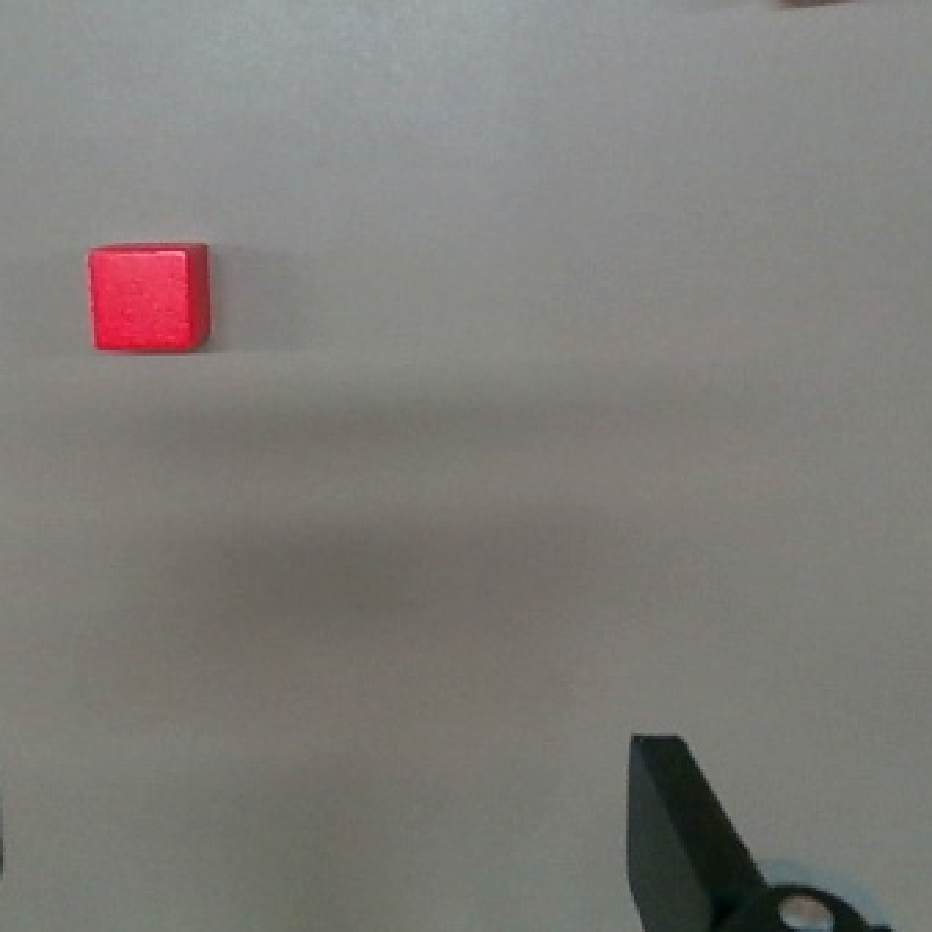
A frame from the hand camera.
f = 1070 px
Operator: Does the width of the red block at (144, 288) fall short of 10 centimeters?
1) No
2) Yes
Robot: 2
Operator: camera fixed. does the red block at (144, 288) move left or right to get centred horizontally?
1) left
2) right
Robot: 2
